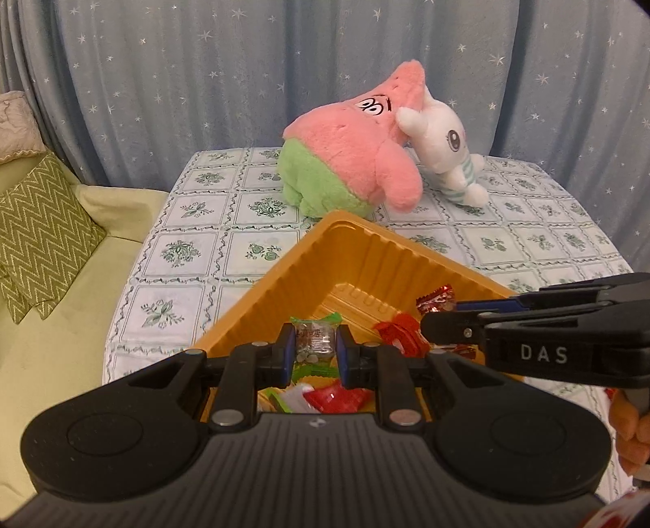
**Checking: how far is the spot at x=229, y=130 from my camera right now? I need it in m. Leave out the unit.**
0.706

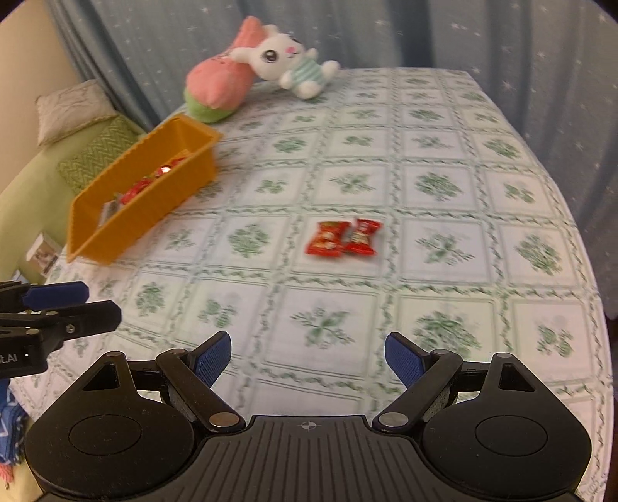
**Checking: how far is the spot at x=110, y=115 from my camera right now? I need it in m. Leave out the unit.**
1.025

